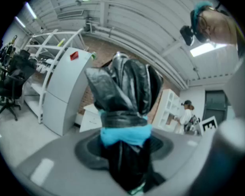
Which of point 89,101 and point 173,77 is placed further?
point 173,77

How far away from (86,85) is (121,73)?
136.7cm

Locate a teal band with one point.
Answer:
(125, 134)

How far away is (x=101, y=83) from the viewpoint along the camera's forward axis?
0.08 m

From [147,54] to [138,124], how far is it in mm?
1927

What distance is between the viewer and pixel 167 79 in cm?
183.0

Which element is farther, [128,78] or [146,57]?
[146,57]

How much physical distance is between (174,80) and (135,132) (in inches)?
105.76

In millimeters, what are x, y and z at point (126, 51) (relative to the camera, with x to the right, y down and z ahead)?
(103, -1355, 1469)

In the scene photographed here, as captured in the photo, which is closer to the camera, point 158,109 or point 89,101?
point 89,101

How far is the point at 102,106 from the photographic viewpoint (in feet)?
0.29

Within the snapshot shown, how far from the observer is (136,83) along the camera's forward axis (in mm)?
86

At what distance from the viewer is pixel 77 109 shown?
116.9 centimetres

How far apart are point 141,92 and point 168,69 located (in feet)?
7.38

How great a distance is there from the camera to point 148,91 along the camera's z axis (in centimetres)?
8.3

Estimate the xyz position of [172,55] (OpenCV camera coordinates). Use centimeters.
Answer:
(139.4, -120.3, 115.5)

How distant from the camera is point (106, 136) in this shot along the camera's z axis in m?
0.07

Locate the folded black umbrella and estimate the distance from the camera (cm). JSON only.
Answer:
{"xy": [124, 91], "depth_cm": 8.6}

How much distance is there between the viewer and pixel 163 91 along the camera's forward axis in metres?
1.68
